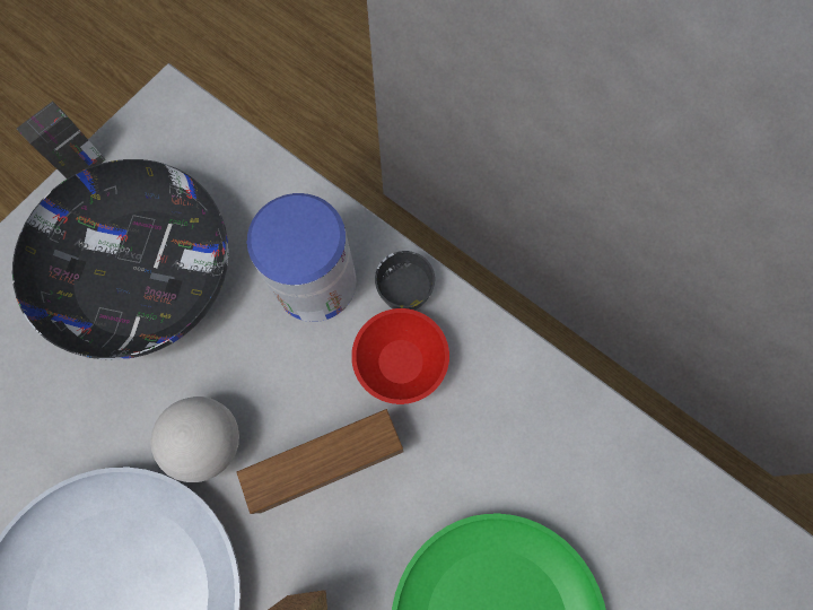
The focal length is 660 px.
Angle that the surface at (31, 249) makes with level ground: 71 deg
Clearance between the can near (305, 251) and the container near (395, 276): 0.018 m
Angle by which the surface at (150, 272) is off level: 0 deg
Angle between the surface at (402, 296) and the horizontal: 0 deg
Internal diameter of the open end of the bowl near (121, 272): 0.176 m
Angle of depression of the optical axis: 73 deg
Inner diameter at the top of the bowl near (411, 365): 0.073 m
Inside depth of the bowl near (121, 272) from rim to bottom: 0.044 m
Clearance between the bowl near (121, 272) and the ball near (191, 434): 0.046 m
